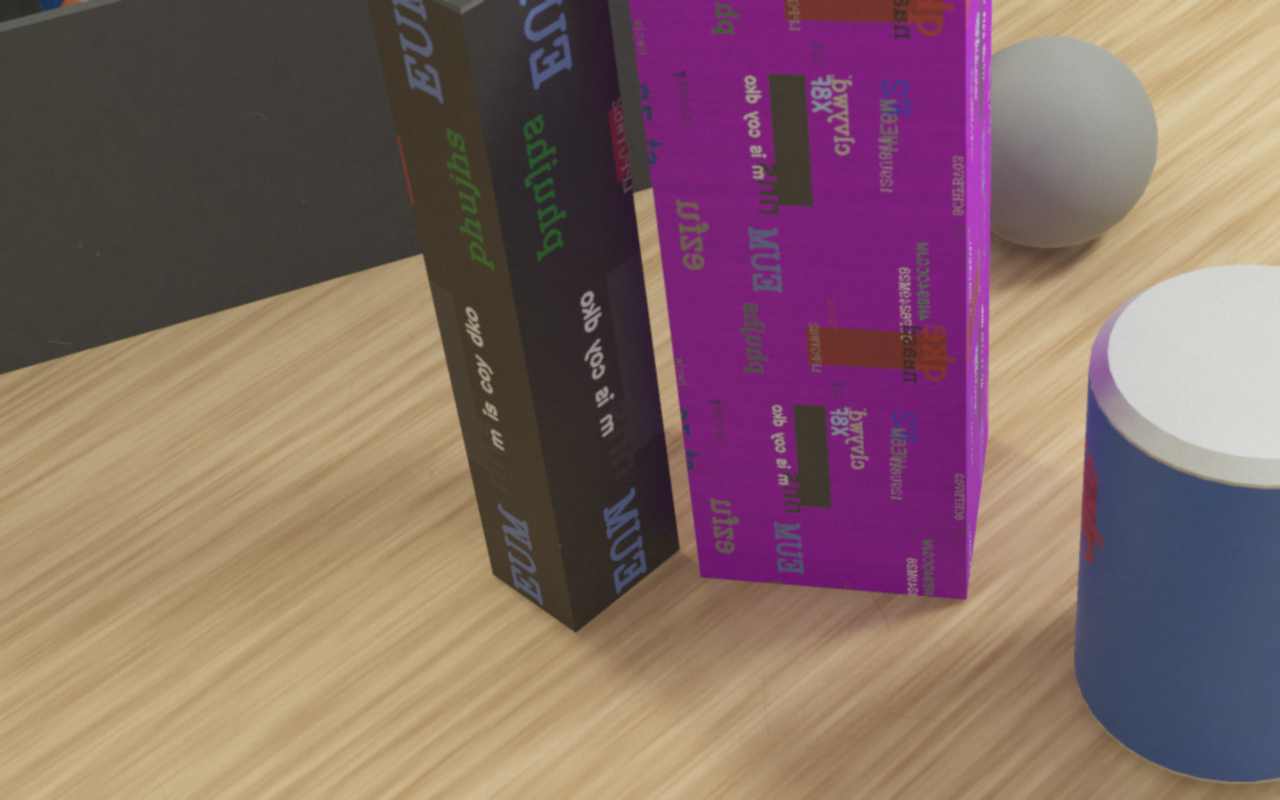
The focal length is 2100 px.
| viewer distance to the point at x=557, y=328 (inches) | 20.2 |
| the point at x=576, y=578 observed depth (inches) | 22.2 |
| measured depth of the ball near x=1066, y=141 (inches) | 24.9 |
